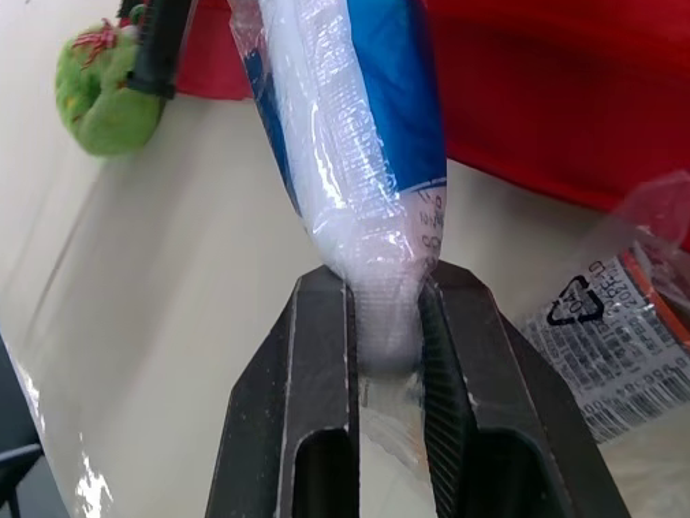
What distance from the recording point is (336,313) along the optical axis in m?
0.07

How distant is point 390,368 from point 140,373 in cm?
16.0

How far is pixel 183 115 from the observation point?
224 mm

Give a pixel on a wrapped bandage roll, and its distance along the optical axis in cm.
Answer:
(353,97), 8.5 cm

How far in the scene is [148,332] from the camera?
0.21 meters

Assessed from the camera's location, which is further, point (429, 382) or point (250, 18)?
point (250, 18)

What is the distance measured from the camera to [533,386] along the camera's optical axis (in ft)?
0.21

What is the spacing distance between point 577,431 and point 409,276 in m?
0.03

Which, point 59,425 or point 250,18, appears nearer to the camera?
point 250,18

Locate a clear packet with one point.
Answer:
(626, 335)

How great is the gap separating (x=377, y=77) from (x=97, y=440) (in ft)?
0.66

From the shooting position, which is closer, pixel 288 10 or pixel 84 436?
pixel 288 10

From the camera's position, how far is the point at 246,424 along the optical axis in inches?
2.42

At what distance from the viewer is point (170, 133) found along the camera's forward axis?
0.23 meters

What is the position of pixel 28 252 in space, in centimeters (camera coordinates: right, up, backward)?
(-18.4, 0.4, -29.8)

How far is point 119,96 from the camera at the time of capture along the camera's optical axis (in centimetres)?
22.1

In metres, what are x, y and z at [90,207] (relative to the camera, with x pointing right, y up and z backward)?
(-0.129, 0.026, -0.262)

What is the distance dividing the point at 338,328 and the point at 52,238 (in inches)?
10.48

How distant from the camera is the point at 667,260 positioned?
0.10 meters
